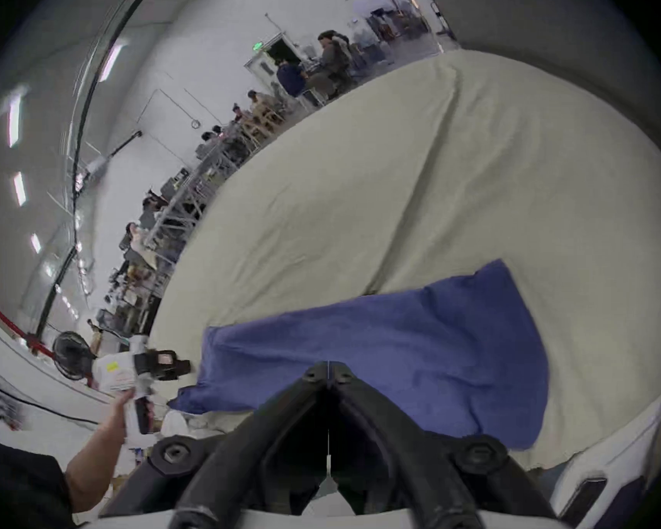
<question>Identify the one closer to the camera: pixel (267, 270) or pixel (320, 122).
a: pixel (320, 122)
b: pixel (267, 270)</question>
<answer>b</answer>
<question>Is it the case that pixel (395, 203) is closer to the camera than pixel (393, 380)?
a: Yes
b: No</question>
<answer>b</answer>
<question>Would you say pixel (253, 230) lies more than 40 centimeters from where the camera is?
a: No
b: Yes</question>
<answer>b</answer>
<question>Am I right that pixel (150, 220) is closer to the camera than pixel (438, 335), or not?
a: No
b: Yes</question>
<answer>a</answer>
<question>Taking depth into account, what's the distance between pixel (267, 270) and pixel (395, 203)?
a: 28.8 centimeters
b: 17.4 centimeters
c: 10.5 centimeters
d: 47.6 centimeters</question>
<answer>a</answer>
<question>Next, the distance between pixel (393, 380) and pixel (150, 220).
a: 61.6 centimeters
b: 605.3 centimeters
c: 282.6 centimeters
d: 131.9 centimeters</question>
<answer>c</answer>
